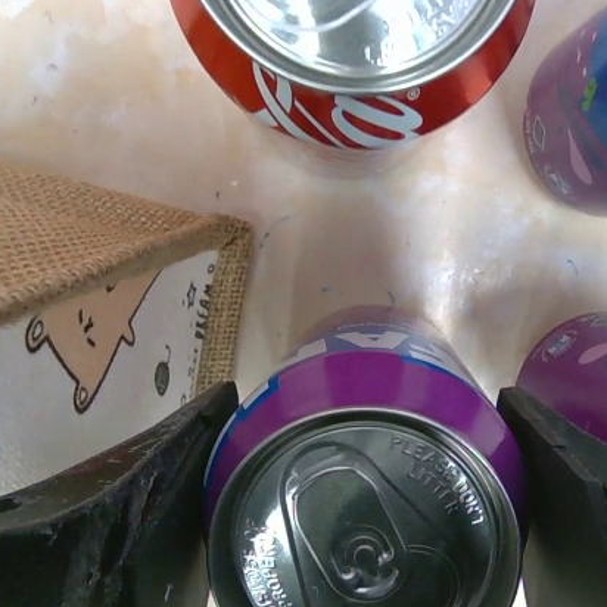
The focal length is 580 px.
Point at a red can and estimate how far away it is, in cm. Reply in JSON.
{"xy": [346, 56], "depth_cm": 8.8}
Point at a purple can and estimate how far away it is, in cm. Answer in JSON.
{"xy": [366, 481], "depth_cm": 9.8}
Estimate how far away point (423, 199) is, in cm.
20.4
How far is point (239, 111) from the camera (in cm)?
19.5
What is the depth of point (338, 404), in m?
0.10
